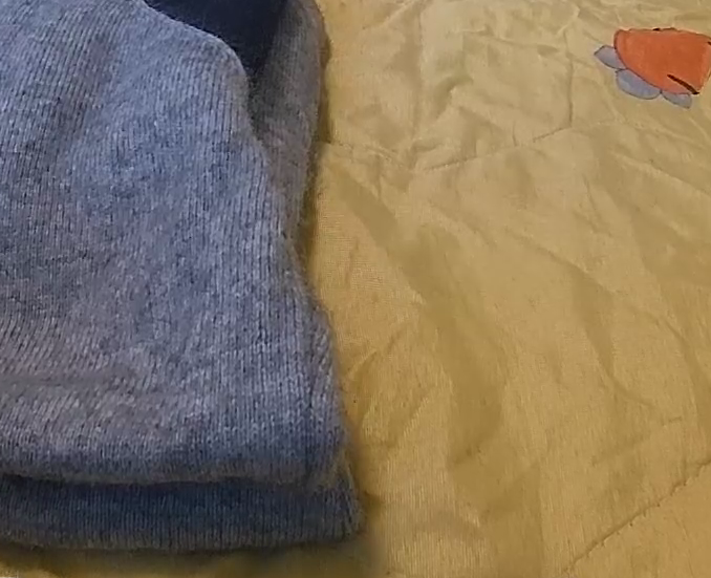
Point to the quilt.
(617, 230)
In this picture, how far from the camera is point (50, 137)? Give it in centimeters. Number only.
19.1
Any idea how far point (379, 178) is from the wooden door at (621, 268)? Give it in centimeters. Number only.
not in frame
